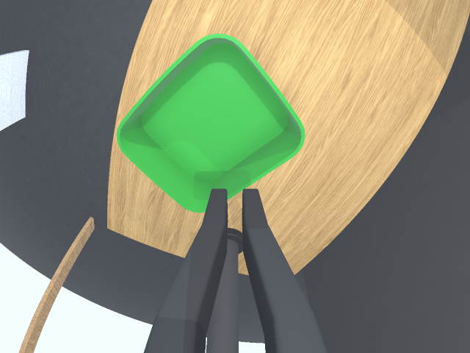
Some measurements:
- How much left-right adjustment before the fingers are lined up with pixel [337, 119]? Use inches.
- Right: 7.3 in.
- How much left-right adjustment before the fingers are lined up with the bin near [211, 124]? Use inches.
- Left: 1.6 in.
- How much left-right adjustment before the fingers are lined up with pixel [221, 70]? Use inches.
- Left: 0.8 in.
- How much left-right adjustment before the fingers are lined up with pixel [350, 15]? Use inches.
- Right: 7.5 in.
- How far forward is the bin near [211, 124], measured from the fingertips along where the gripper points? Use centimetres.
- 24.8 cm.
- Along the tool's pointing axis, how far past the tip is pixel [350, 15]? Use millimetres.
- 248 mm.
